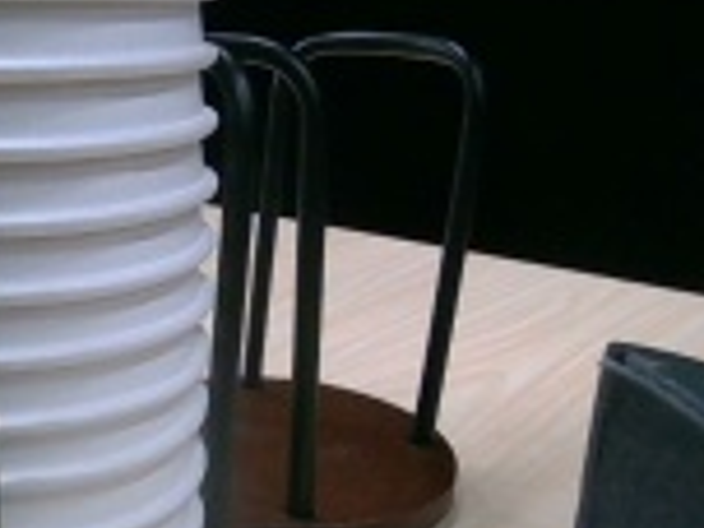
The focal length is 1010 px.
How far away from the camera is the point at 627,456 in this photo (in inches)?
3.91

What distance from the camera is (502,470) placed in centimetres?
33.1

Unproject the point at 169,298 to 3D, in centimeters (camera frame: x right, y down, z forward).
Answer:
(-3.4, 0.6, 18.6)

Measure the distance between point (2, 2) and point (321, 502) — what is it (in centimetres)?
16.5

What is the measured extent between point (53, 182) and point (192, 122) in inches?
1.26

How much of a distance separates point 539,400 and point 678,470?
12.17 inches

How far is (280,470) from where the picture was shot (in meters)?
0.29

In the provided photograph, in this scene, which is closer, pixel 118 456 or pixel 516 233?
pixel 118 456

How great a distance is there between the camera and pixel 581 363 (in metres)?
0.45

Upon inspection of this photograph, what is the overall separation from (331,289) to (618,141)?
435 mm

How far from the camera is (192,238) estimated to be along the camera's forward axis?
0.19 m

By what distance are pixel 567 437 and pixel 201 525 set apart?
0.594ft

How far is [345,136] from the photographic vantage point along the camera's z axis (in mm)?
1063

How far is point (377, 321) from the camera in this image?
483mm

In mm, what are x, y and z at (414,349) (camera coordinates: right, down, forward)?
(24, 37, 449)

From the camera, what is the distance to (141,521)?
0.19m

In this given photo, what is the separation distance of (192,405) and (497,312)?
0.32 m

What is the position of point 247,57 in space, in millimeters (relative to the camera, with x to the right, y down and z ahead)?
(-25, -47, 237)

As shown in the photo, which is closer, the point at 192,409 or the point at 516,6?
the point at 192,409

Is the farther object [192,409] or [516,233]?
[516,233]

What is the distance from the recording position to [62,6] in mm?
157
